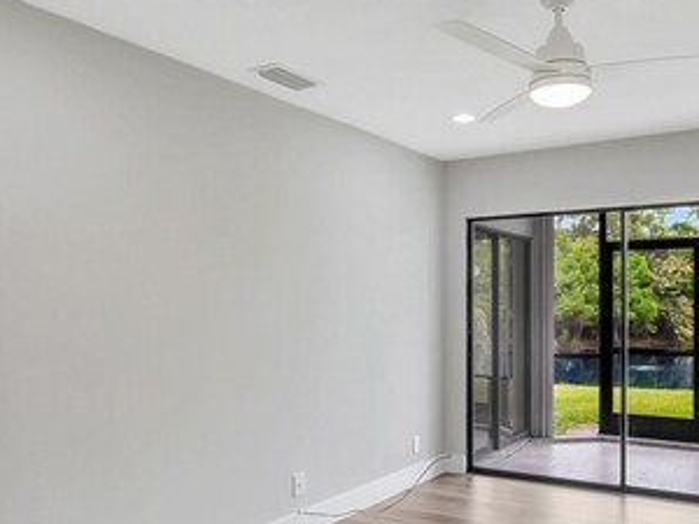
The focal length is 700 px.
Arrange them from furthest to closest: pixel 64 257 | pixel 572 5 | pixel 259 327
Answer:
pixel 259 327
pixel 64 257
pixel 572 5

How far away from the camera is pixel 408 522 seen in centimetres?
449

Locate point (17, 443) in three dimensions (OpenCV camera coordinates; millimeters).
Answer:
(-1260, 700, 2946)

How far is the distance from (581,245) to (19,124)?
4128 millimetres

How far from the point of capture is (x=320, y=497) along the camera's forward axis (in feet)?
14.7

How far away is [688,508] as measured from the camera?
453 centimetres

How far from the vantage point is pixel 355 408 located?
4818 millimetres

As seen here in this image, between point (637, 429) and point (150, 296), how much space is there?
4.33 metres

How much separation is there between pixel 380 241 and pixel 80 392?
2467 mm

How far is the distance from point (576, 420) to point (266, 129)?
3.71 metres

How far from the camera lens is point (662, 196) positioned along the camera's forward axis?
186 inches

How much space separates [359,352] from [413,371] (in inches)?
29.4

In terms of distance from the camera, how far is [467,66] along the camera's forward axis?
11.2ft

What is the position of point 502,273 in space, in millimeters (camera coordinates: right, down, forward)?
(1347, 101, 6009)

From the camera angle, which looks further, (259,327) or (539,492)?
(539,492)

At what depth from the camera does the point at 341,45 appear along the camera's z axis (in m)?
3.25

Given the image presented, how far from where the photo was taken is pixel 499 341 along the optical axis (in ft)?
19.7

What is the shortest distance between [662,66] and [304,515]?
3240mm

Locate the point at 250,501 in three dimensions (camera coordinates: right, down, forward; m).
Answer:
(-0.51, 1.31, 3.99)

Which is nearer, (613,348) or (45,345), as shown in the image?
(45,345)

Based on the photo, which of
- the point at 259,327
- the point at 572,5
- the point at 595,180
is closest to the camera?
the point at 572,5

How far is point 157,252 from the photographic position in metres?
3.51

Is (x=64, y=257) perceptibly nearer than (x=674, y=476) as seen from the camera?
Yes
